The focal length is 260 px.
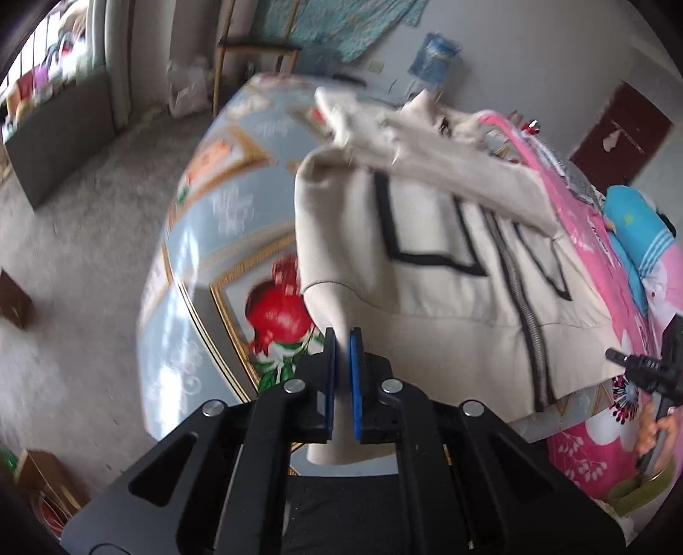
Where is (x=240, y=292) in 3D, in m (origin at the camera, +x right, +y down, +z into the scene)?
(-0.068, 0.014, 0.164)

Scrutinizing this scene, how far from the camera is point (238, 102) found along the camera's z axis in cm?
33.4

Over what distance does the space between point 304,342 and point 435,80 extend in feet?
6.55

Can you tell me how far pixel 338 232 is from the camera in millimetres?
197

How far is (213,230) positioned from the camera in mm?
186

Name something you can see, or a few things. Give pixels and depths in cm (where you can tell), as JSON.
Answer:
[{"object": "water bottle", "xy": [431, 51]}, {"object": "light blue sheet", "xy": [222, 222], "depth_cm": 19.1}, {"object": "cream zip-up jacket", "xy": [431, 273], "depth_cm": 21.1}, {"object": "wooden chair", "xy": [252, 48]}]

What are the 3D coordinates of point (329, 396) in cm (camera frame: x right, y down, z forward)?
(-0.4, 4.0, 7.8)

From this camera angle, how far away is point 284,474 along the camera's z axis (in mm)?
48

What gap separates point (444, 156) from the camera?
341 mm

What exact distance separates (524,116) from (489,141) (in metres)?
2.10

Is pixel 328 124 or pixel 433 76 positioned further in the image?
pixel 433 76

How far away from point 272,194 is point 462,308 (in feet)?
0.62

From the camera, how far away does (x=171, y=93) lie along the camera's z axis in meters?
0.91

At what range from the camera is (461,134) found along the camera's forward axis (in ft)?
1.50

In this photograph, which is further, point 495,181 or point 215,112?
point 215,112

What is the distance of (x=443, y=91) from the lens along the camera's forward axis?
1615 mm

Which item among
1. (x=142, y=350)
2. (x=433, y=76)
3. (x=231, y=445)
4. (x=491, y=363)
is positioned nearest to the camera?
(x=231, y=445)

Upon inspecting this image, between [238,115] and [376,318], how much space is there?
12.96 inches
